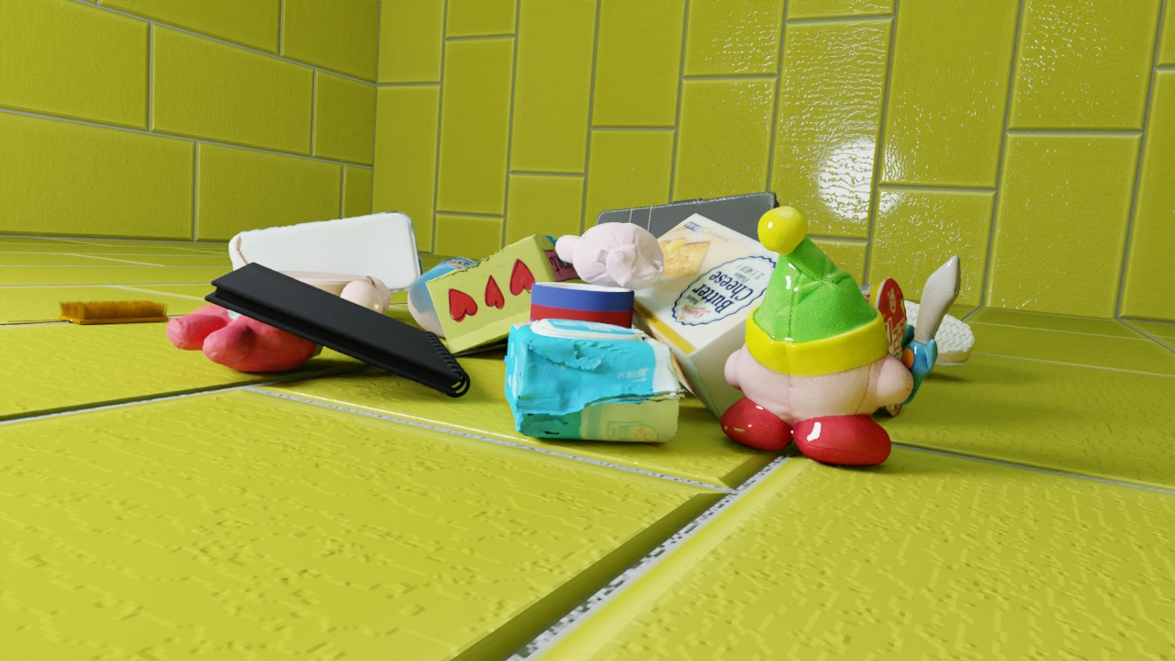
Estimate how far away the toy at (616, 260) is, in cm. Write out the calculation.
Endpoints: (555, 249), (663, 257)
Physical size ≈ 7.8 cm
Size in the image = sqrt((663 - 555)^2 + (257 - 249)^2) = 108 px
Focal length ≈ 840 px
Distance = focal length * physical size / size in the image = 840 * 7.8 / 108 = 60.7 cm
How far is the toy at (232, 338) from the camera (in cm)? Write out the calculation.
Endpoints: (175, 317), (301, 365)
Physical size ≈ 9.5 cm
Size in the image = sqrt((301 - 175)^2 + (365 - 317)^2) = 135 px
Distance = focal length * physical size / size in the image = 840 * 9.5 / 135 = 59.1 cm
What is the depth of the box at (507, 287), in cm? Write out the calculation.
Endpoints: (440, 325), (570, 265)
Physical size ≈ 13.8 cm
Size in the image = sqrt((570 - 440)^2 + (325 - 265)^2) = 143 px
Distance = focal length * physical size / size in the image = 840 * 13.8 / 143 = 81.1 cm
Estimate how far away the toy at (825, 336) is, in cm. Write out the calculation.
Endpoints: (798, 210), (729, 437)
Physical size ≈ 12.8 cm
Size in the image = sqrt((798 - 729)^2 + (437 - 210)^2) = 237 px
Distance = focal length * physical size / size in the image = 840 * 12.8 / 237 = 45.4 cm
